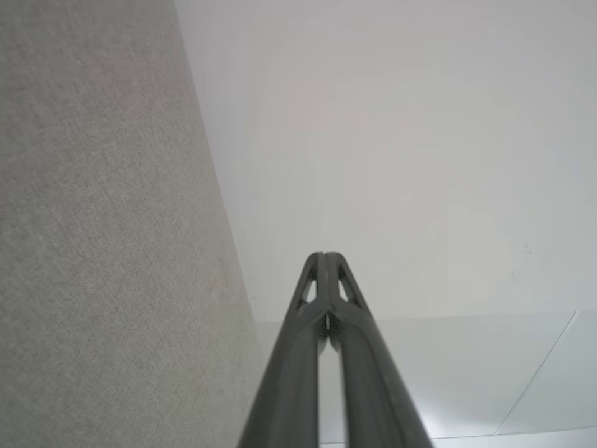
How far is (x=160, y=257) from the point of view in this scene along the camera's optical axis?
253 millimetres

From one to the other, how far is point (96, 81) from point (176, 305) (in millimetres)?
181

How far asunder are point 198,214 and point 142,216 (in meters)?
0.092

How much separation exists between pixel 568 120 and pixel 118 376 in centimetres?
64.5

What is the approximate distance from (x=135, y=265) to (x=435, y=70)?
469 mm

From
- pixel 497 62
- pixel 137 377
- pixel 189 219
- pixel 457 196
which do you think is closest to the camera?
pixel 137 377

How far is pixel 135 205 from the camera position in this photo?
226 millimetres

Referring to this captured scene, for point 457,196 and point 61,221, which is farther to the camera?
point 457,196

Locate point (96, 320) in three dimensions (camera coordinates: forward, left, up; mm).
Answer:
(192, 121, -58)

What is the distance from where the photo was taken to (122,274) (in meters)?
0.212

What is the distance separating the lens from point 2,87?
140 mm

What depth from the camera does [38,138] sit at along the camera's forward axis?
0.157m

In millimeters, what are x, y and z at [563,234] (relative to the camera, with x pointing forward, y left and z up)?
(552, -527, -23)

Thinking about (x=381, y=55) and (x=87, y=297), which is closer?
(x=87, y=297)

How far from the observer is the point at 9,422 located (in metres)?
0.144

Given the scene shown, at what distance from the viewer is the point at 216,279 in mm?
366

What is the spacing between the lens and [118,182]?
0.690 ft

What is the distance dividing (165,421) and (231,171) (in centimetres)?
43.2

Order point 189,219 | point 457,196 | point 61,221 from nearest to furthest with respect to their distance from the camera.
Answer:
point 61,221
point 189,219
point 457,196

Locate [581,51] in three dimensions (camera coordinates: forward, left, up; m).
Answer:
(0.372, -0.399, 0.245)

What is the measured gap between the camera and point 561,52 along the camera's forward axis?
1.243 feet

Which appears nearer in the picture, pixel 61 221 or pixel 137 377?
pixel 61 221

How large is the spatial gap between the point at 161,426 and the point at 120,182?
194 mm
